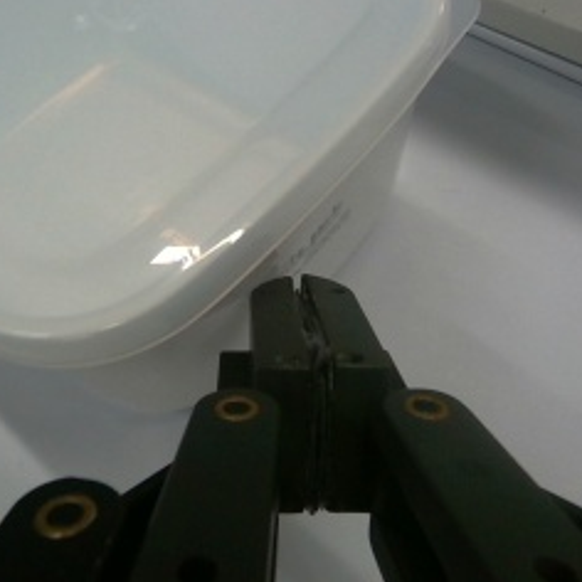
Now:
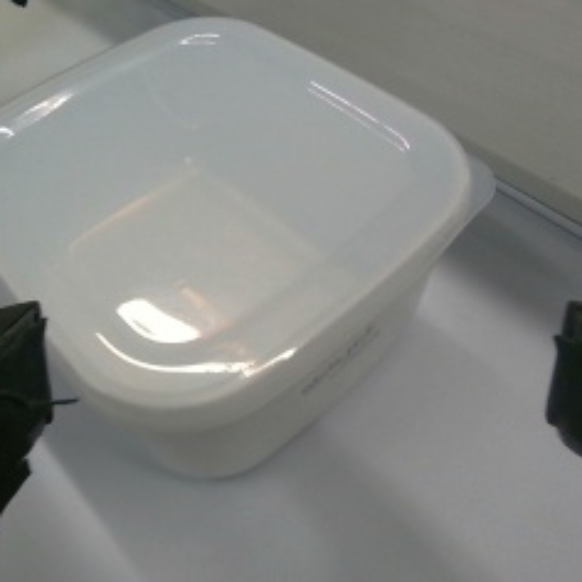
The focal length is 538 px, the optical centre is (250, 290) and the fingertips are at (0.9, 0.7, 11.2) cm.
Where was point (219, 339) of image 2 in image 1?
[146, 235]
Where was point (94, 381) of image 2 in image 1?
out of view
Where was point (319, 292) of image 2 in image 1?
[257, 167]
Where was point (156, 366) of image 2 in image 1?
[75, 283]
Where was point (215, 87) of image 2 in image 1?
out of view
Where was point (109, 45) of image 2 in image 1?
out of view
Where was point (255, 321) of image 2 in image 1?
[185, 210]
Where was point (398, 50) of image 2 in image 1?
out of view
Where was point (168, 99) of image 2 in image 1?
out of view
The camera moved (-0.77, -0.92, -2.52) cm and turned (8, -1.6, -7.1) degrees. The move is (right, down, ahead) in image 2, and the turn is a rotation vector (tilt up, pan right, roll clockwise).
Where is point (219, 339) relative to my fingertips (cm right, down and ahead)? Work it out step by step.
In image 1: (146, 235)
Lens distortion: small
Without the rotation = (146, 235) rotated by (-8, 1.6, 7.1) degrees = (165, 299)
Disparity in x = 165 − 219 = -54 px
Pixels from centre = 165 − 250 = -85 px
Depth = (focal length × move right − pixels from centre × move ahead) ÷ disparity = (538 × (-0.77) − (-85) × (-2.52)) ÷ (-54) = (-414.26 − 214.2) ÷ (-54) = -628.46 ÷ (-54) = 11.6 cm
Right of the camera = (x − centre x) × depth ÷ focal length = (219 − 250) × 11.6 ÷ 538 = -0.7 cm
Down from the camera = (y − centre y) × depth ÷ focal length = (339 − 290) × 11.6 ÷ 538 = 1.1 cm
Offset = (right, down, depth) − fingertips = (-0.7, 1.1, 11.6) − (0.9, 0.7, 11.2) = (-1.6, 0.4, 0.4) cm
Between the fingers? yes
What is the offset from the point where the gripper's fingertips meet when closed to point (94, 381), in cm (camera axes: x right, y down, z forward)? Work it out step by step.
In image 1: out of view, so can't triangulate
Depth by eye ≈ 10.9 cm
Right of the camera = (x − centre x) × depth ÷ focal length = (94 − 250) × 10.9 ÷ 538 = -3.2 cm
Down from the camera = (y − centre y) × depth ÷ focal length = (381 − 290) × 10.9 ÷ 538 = 1.8 cm
Offset = (right, down, depth) − fingertips = (-3.2, 1.8, 10.9) − (0.9, 0.7, 11.2) = (-4.1, 1.1, -0.3) cm
Between the fingers? maybe
